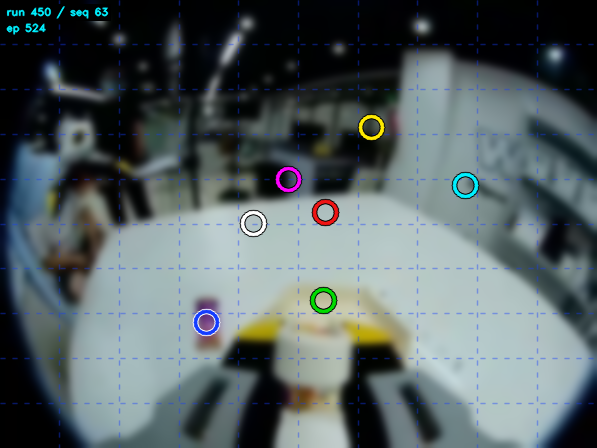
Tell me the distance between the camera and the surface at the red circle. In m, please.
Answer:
0.658 m
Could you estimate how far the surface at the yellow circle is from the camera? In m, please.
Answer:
3.115 m
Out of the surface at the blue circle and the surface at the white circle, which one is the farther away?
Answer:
The surface at the white circle
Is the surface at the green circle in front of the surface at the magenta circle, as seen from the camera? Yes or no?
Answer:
Yes
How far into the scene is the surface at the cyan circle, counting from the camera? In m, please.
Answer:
1.723 m
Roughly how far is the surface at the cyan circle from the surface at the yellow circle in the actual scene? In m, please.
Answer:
2.068 m
